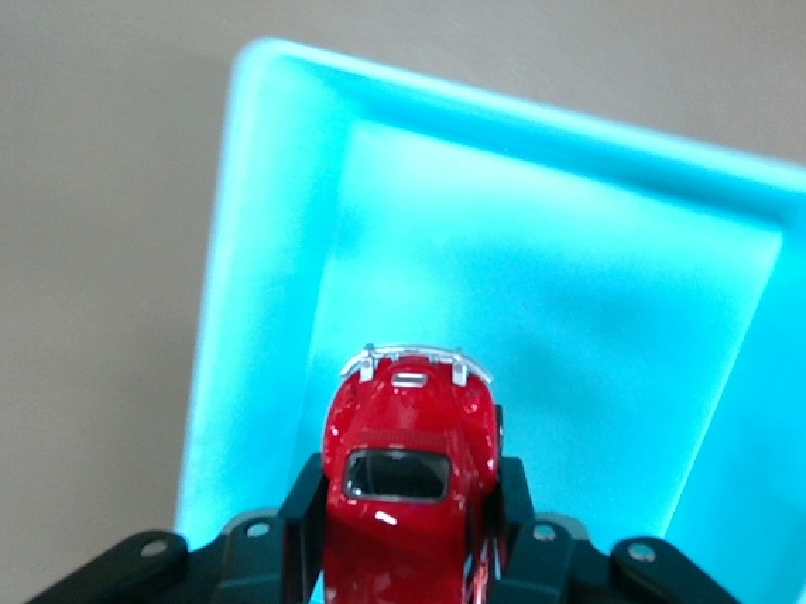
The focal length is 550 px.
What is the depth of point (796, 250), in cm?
25.0
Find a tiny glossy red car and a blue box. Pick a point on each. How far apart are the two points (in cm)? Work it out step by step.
Tiny glossy red car: at (412, 421), depth ~ 12.9 cm
Blue box: at (679, 308), depth ~ 27.6 cm
Gap across the image ~ 12.6 cm
Depth gap = 27.6 - 12.9 = 14.7 cm
Total distance = sqrt(gap across the image**2 + depth gap**2) = sqrt(12.6**2 + 14.7**2) = 19.4 cm
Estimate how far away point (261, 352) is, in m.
0.246
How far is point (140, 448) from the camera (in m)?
0.333
